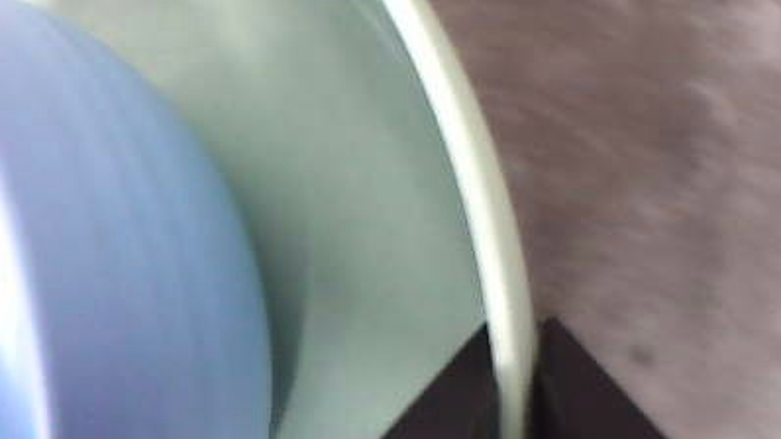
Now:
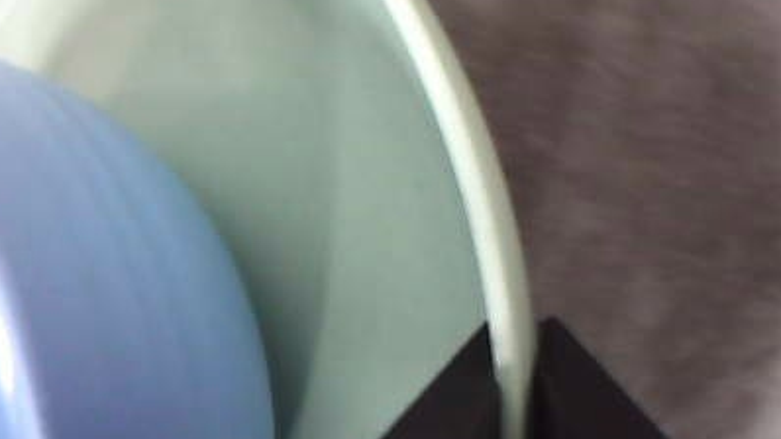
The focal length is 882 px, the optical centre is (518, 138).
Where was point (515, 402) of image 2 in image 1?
moved
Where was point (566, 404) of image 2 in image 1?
on the gripper
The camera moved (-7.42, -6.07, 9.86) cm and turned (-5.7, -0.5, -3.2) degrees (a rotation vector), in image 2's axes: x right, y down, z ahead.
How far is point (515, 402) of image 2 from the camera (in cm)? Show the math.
Match in image 1: it moved, so can't triangulate
Depth by eye ≈ 10.2 cm
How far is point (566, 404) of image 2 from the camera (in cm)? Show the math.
Match in image 1: it moves with the camera, so can't triangulate
Depth by eye ≈ 9.6 cm
